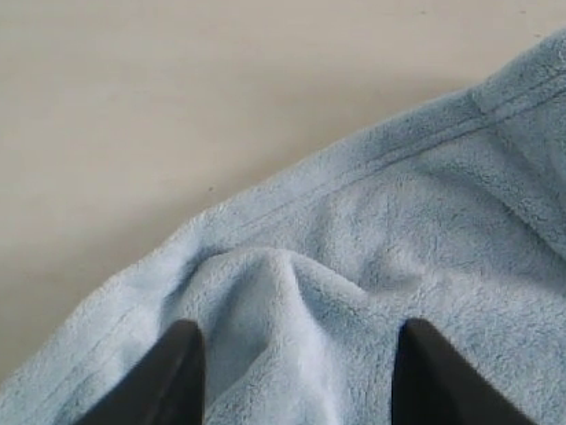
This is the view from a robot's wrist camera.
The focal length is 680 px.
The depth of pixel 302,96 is 15.0 inches.
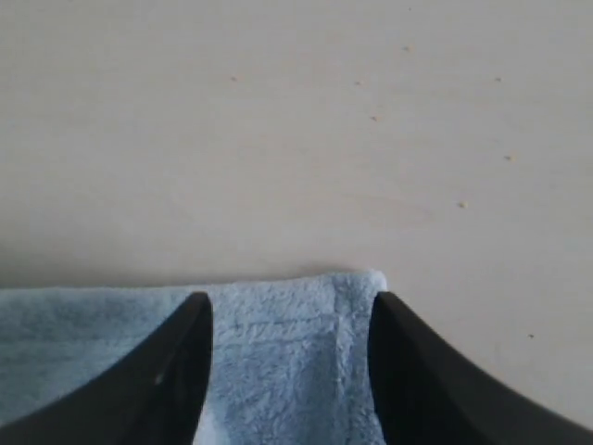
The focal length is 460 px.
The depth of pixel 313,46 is 8.0 inches.
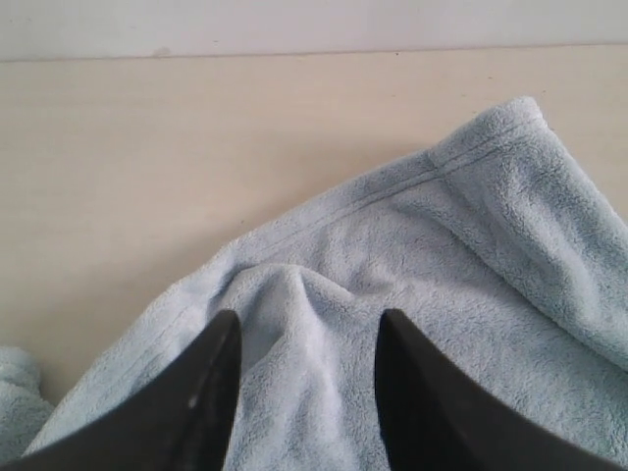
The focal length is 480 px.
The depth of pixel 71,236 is 14.7 inches.
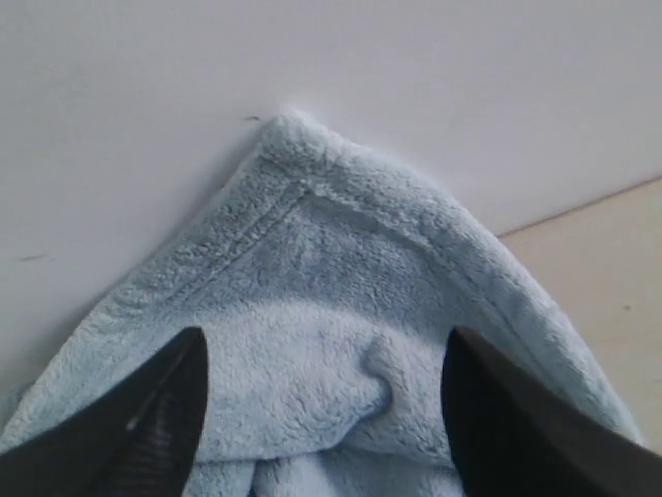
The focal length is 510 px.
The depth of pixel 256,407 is 7.9 inches.
